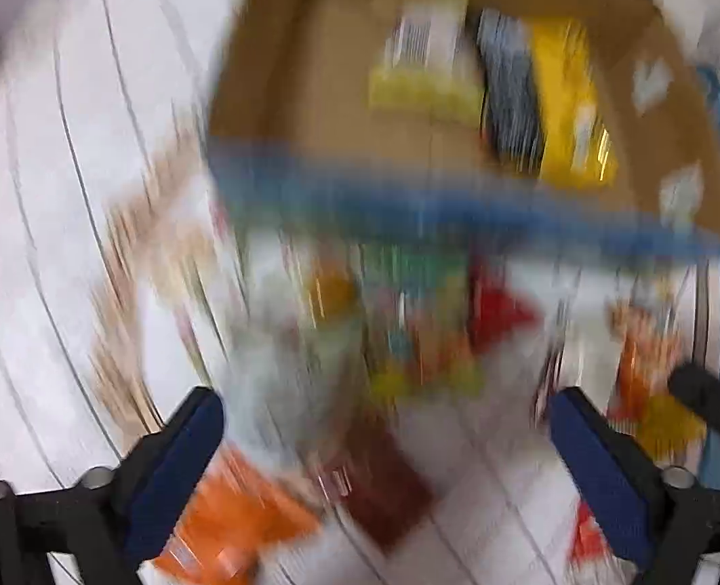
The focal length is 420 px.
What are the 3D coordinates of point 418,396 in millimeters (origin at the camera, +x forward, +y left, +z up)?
(268, -38, -69)

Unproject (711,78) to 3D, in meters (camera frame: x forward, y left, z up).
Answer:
(0.802, -1.075, 0.647)

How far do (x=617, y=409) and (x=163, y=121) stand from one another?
0.421m

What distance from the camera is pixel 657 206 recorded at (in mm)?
297

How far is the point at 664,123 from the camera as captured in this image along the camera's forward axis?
0.283m

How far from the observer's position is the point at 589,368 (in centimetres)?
27.2

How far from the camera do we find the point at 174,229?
0.264m

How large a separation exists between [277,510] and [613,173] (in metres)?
0.373

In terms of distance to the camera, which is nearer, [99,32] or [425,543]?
[425,543]

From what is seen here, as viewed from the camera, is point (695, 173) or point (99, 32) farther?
point (99, 32)

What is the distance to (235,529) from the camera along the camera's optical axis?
237 mm

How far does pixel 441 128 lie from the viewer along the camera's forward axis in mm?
290

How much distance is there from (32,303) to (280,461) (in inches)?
8.45

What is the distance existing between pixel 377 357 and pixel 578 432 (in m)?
0.191

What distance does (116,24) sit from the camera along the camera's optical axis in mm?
304

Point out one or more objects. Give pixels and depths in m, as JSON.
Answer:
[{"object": "orange packet", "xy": [240, 529], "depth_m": 0.238}, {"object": "open cardboard box", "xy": [300, 47], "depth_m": 0.294}, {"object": "brown packet", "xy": [388, 488], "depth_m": 0.256}, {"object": "pale yellow packet", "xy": [422, 55], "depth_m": 0.289}]

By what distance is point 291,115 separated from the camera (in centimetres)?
28.1
